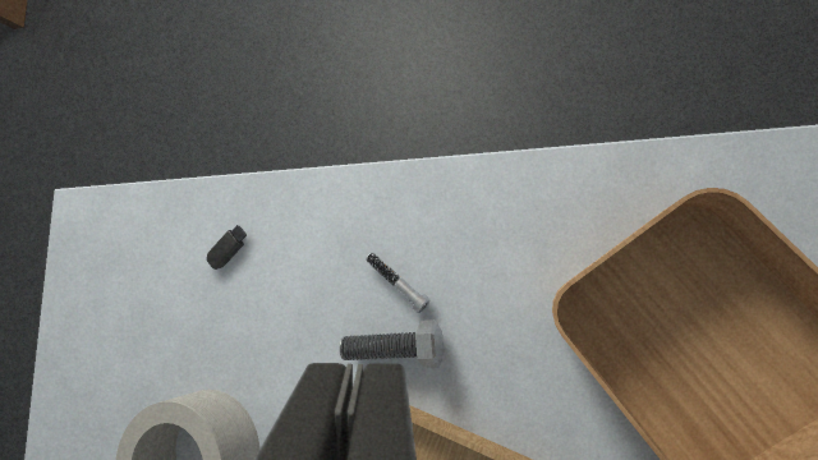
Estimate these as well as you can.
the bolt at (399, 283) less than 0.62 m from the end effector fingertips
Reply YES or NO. YES
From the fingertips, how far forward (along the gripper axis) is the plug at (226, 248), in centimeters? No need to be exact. 32 cm
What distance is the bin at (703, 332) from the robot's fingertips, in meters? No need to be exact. 0.30 m
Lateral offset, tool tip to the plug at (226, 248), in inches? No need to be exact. Left 6 in
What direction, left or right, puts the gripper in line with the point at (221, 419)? Left
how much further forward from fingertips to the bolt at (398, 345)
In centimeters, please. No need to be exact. 23 cm
